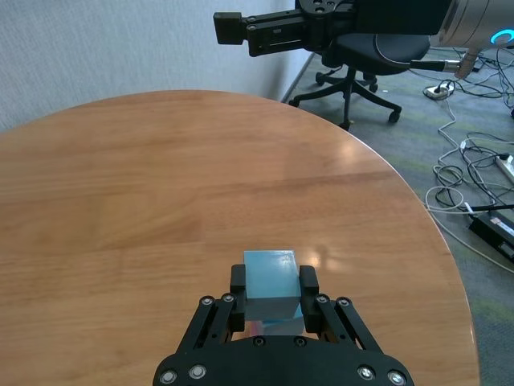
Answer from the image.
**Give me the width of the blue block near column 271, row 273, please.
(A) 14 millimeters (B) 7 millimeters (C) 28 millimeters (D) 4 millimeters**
C

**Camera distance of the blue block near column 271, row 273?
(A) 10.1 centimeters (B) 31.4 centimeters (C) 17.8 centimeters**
C

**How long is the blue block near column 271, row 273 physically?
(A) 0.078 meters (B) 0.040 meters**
B

